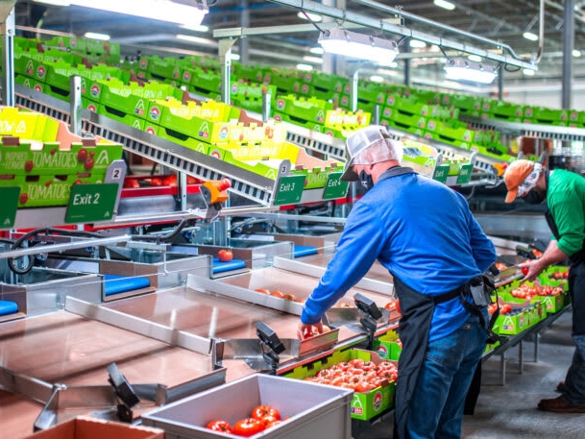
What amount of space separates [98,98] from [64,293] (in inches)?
58.3

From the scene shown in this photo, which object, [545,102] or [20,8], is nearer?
[20,8]

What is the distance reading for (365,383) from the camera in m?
3.42

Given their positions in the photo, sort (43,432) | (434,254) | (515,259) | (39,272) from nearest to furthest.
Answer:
(43,432) < (434,254) < (39,272) < (515,259)

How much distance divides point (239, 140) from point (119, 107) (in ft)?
2.51

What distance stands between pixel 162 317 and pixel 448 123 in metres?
6.64

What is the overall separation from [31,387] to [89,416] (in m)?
0.37

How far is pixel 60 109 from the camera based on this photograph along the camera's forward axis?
5015 millimetres

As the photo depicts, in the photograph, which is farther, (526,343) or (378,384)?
(526,343)

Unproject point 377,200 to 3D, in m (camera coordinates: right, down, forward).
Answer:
(0.32, -0.07, 3.01)

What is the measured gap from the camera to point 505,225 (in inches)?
366

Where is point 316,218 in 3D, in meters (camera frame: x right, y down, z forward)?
(0.18, -0.01, 5.96)

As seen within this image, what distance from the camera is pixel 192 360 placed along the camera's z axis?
11.0 feet

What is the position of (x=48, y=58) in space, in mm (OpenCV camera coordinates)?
(-1819, -1203, 5852)

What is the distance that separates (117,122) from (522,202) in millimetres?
6913

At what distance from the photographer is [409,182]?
3045 mm

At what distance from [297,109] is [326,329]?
11.7 feet

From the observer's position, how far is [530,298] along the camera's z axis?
19.6ft

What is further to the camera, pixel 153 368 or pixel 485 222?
pixel 485 222

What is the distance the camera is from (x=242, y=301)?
4.49 meters

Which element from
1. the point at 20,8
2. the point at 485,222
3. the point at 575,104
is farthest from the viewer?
the point at 575,104

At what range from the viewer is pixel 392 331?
4.37 m

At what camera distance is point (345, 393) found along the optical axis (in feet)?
8.87
